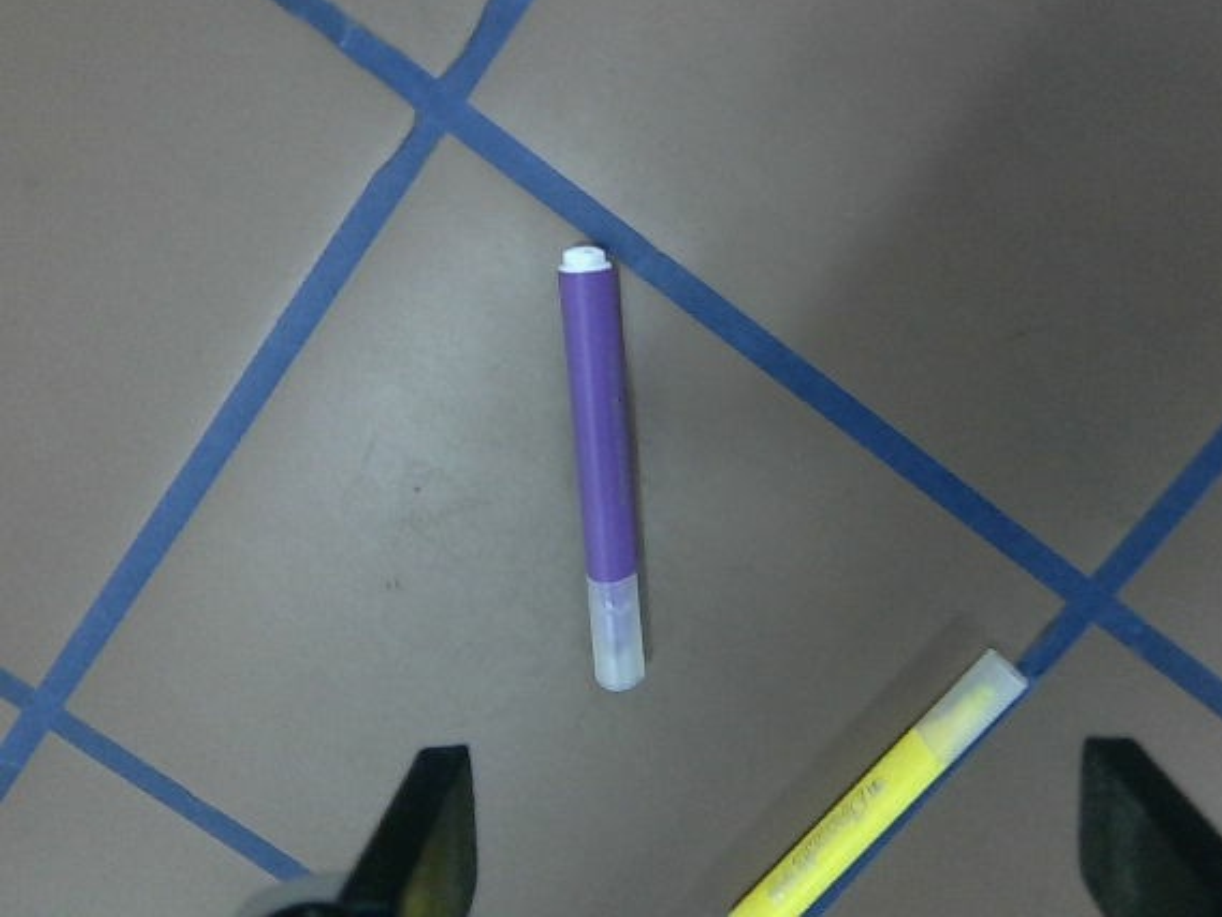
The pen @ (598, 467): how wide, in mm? ~18 mm
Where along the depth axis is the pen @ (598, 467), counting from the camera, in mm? ~293 mm
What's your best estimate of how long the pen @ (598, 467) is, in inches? ~5.4 in
